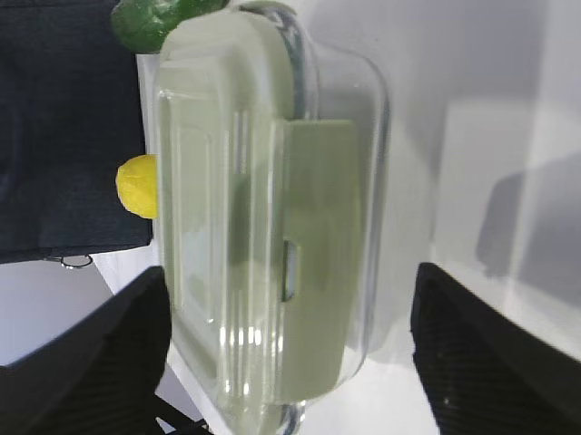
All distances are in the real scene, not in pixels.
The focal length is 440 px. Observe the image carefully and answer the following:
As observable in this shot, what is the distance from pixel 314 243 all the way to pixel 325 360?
0.141ft

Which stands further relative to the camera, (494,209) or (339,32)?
(339,32)

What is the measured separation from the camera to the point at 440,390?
0.331 ft

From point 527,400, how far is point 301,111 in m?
0.083

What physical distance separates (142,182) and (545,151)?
0.888ft

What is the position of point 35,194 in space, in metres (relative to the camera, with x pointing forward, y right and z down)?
(0.376, -0.215, -0.006)

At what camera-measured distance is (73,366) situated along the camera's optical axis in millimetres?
73

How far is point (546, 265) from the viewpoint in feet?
0.401

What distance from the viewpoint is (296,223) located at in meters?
0.127

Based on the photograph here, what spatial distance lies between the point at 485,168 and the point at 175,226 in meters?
0.123

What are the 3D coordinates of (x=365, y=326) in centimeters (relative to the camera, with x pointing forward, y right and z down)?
(19.0, 3.1, 5.4)

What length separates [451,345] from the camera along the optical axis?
0.094 metres

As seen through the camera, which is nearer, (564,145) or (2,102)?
(564,145)

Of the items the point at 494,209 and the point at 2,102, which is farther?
the point at 2,102

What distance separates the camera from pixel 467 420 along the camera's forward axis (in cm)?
8.7

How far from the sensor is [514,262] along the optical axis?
130mm

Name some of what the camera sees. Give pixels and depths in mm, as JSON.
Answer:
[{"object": "box", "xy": [264, 208], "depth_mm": 127}]

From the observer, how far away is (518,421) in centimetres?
6.8
